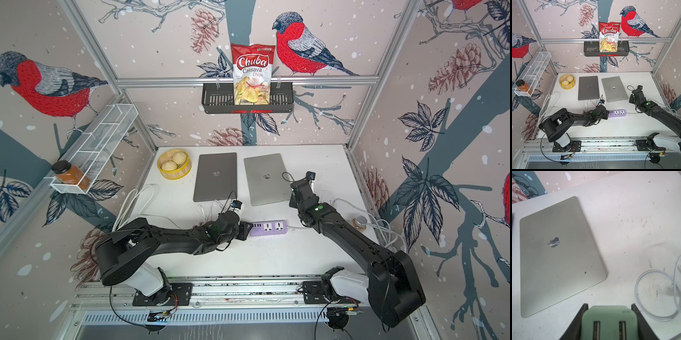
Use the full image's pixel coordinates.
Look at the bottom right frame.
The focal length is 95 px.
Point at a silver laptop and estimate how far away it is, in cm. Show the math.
Pixel: (560, 258)
Edge pixels: (520, 269), (594, 238)
Size in the image = √((594 − 520)² + (269 − 238)²) = 80 px
Physical size ≈ 21.9 cm
Depth = focal length × physical size / size in the image = 95 × 21.9 / 80 = 26.0 cm
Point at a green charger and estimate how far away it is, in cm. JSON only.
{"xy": [608, 318], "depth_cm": 6.4}
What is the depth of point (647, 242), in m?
0.264
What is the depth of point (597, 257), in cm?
24.8
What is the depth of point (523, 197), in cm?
41.3
